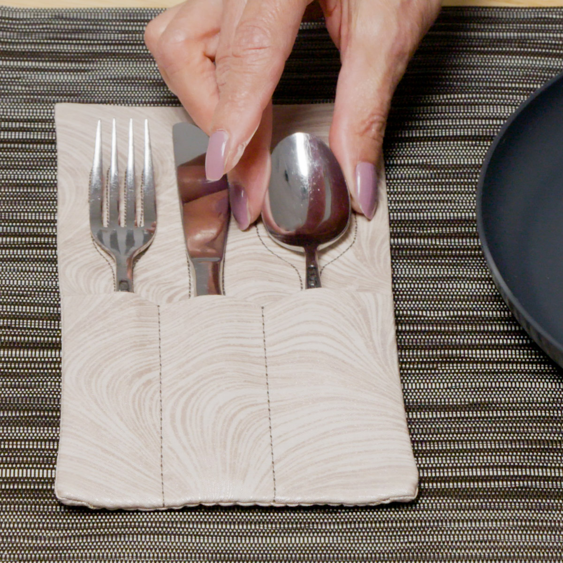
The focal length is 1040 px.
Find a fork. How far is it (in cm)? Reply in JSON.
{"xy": [121, 210], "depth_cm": 43.6}
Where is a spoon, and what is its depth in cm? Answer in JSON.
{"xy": [306, 199], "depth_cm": 42.7}
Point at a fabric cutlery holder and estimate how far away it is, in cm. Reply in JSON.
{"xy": [224, 354], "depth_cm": 39.1}
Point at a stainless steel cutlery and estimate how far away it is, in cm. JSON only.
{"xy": [201, 209], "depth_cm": 43.5}
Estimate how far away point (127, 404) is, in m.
0.387
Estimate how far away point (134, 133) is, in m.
0.461
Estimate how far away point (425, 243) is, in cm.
45.1
